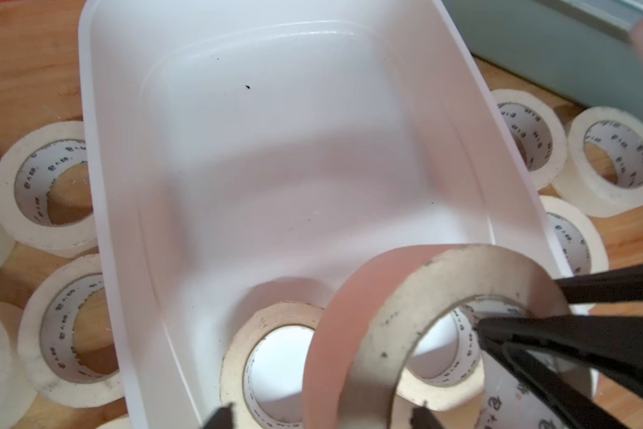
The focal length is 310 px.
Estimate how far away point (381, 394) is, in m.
0.098
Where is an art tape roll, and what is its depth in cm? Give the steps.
Location: (51, 149)
Edges: (33, 131), (48, 252)
Span in the image = sqrt((48 - 33)^2 + (252 - 131)^2) = 122 px
Physical span ≈ 11.0 cm
Depth = focal length * physical span / span in the image = 310 * 11.0 / 122 = 28.0 cm
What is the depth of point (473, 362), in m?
0.276
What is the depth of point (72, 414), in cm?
26.1
